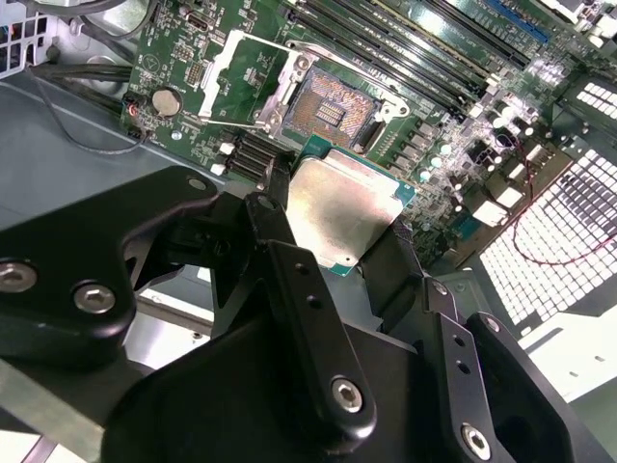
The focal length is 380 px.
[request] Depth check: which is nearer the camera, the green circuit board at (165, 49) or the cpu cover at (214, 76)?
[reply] cpu cover
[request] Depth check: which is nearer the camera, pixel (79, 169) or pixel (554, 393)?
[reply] pixel (554, 393)
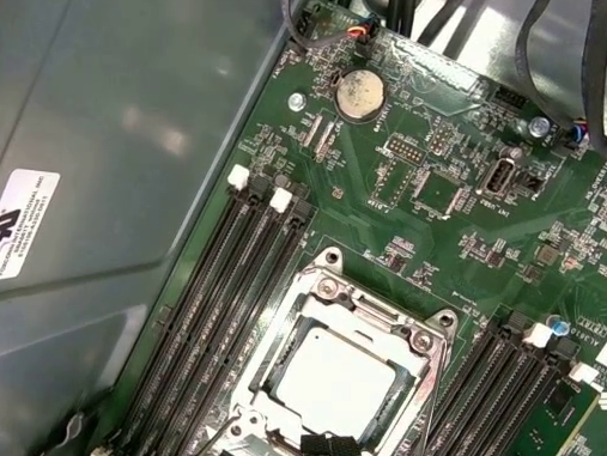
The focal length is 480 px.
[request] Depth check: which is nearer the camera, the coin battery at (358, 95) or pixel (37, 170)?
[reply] pixel (37, 170)
